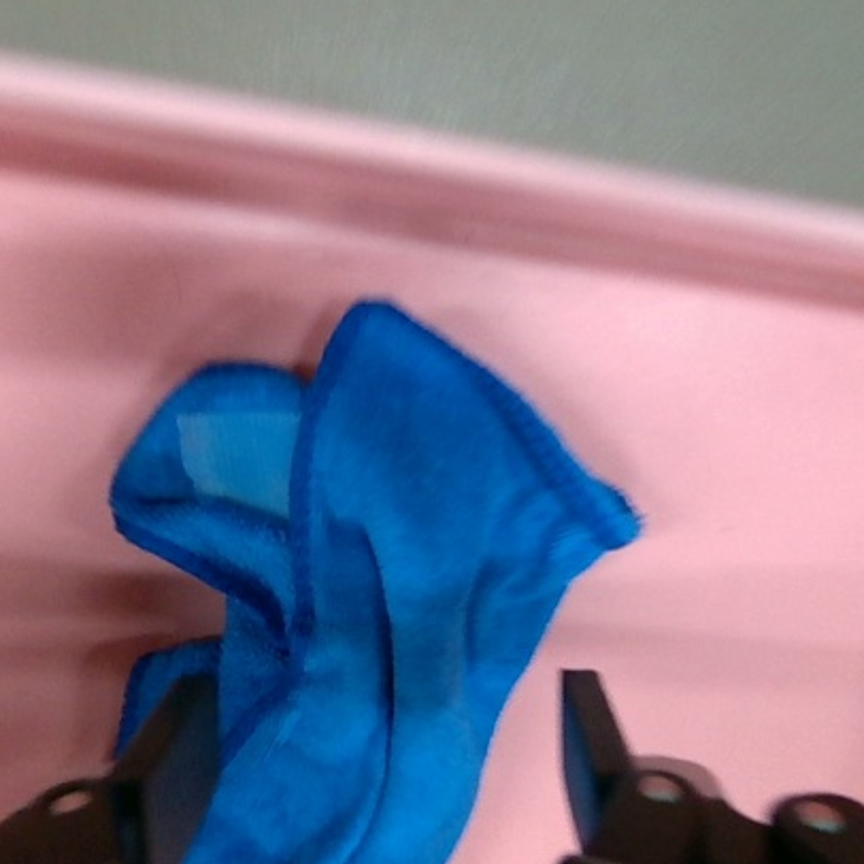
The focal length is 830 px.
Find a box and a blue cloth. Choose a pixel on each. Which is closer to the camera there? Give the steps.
Box: pixel (850, 411), depth ≈ 22.5 cm
Blue cloth: pixel (390, 520), depth ≈ 19.5 cm
Compare the depths: 19.5 < 22.5
Closer: blue cloth
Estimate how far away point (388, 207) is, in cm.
20.2
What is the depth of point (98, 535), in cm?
21.7
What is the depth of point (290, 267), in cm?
20.4
